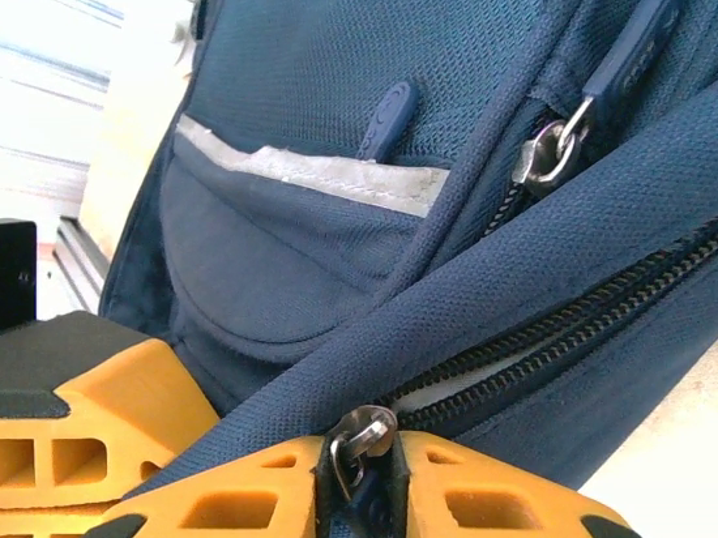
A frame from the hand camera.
Query: Quick one: depth of pixel 693,221? I need it in meters.
Result: 0.070 m
Query: Pixel 529,367 is how far from the camera? I need it in meters.
Result: 0.085 m
Query: Pixel 559,344 and pixel 88,35: how much farther off is the second one? I need it in meters.
Result: 0.489 m
Query: What's the camera depth reading for pixel 577,131? I need it in meters.
Result: 0.082 m
